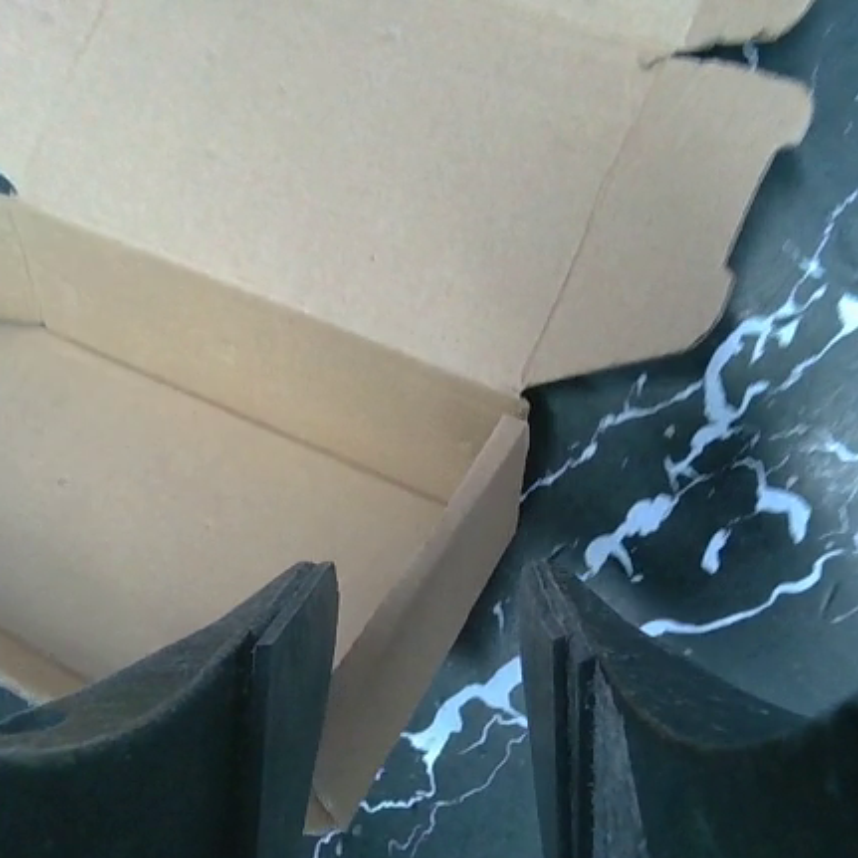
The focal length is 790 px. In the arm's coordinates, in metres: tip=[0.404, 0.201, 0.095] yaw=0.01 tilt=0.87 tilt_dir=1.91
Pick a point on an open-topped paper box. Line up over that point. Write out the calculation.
Open-topped paper box: at (261, 303)
Spot straight below the gripper: (459, 556)
Offset right in the picture ~ -0.067 m
Offset up in the picture ~ 0.062 m
Picture right, in the arm's axes = (cos(yaw), sin(yaw)) = (cos(0.01), sin(0.01)) = (1.000, 0.010)
Picture up, in the arm's axes = (-sin(yaw), cos(yaw)) = (-0.010, 1.000)
Move = offset right * picture right + offset up * picture up = -0.067 * (1.000, 0.010) + 0.062 * (-0.010, 1.000) = (-0.068, 0.061) m
Target = tip + move = (0.404, 0.201) + (-0.068, 0.061) = (0.336, 0.262) m
Length of the move = sqrt((-0.068)**2 + 0.061**2) = 0.091 m
Lined up before moving (within 0.02 m)? 0.091 >= 0.02, so no
